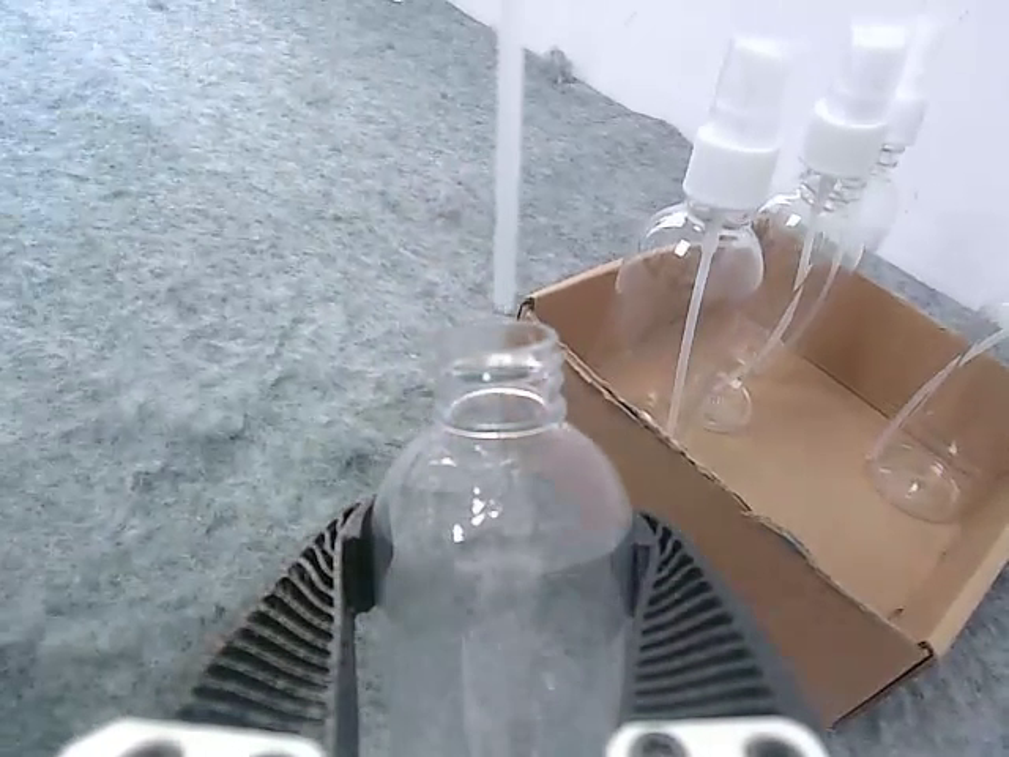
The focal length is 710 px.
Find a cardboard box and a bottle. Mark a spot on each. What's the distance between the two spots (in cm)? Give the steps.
Cardboard box: pixel (790, 477), depth ≈ 28.3 cm
Bottle: pixel (502, 511), depth ≈ 11.1 cm
Difference in the image plane ≈ 11.2 cm
Depth difference = 28.3 - 11.1 = 17.2 cm
Straight-line distance = √(difference in the image plane² + depth difference²) = √(11.2² + 17.2²) = 20.5 cm
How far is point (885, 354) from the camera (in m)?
0.31
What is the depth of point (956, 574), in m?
0.22
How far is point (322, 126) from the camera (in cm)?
40.7
